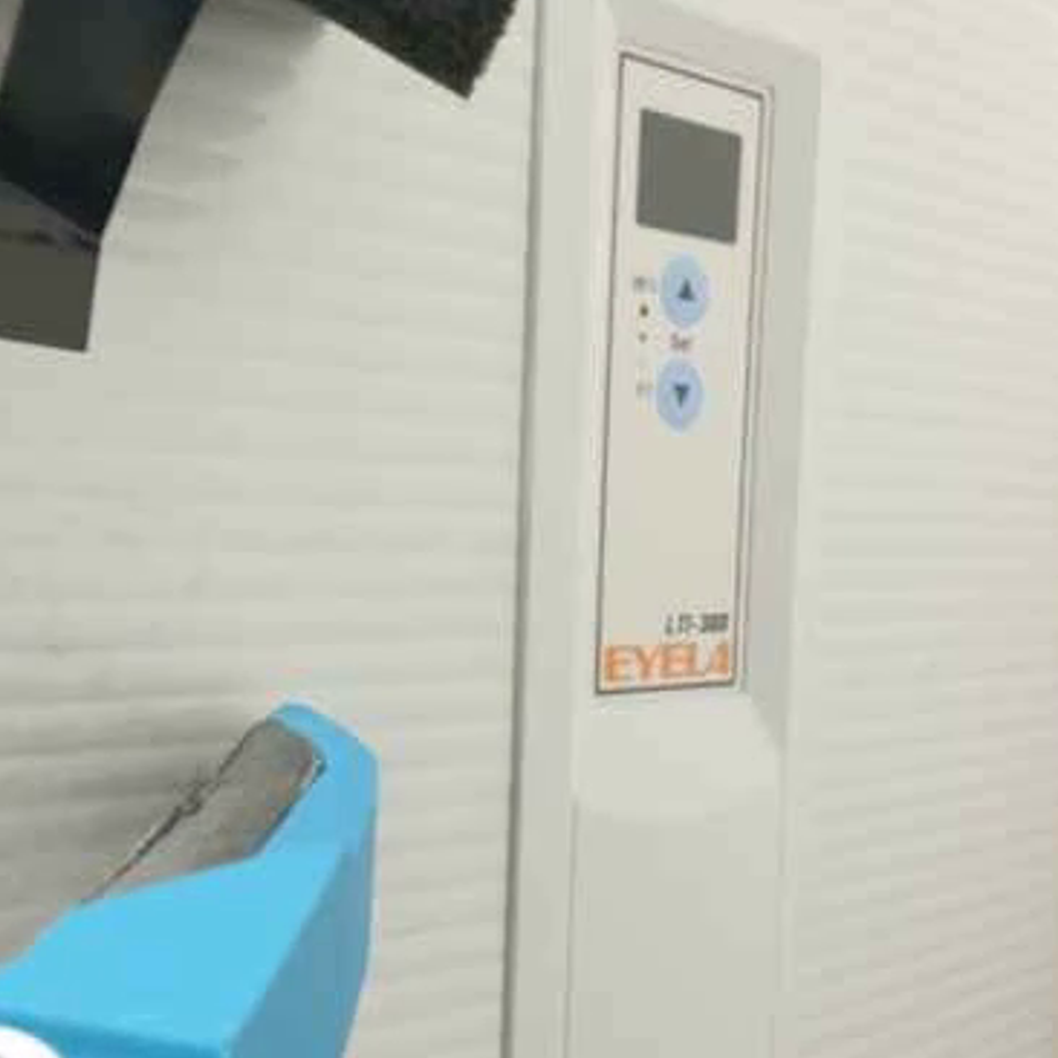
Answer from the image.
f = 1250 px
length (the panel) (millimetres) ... 102
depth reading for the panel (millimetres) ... 216
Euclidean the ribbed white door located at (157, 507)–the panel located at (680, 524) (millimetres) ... 97
